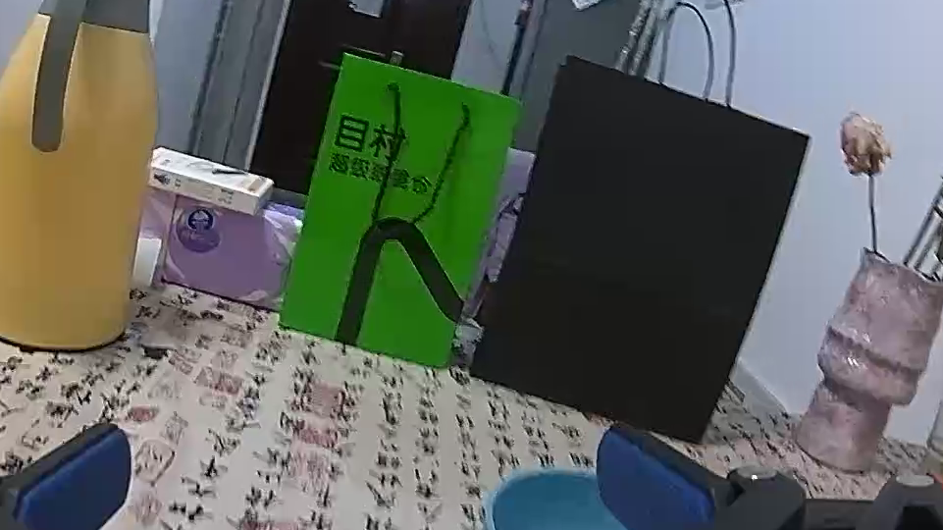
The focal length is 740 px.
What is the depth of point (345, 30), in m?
4.92
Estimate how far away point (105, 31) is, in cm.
49.7
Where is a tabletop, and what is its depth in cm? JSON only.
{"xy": [272, 421], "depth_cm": 53.5}
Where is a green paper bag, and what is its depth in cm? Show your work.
Pixel: (399, 210)
Edges: (363, 348), (433, 76)
Size in pixels = √((433 − 363)² + (348 − 76)²) = 281 px
Physical size ≈ 27.2 cm
Distance from the camera = focal length × physical size / size in pixels = 740 × 27.2 / 281 = 71.6 cm
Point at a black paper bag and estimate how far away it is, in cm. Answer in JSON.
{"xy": [640, 249], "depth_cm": 66.4}
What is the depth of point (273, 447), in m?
0.50
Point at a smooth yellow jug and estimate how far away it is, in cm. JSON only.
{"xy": [66, 161], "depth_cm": 49.6}
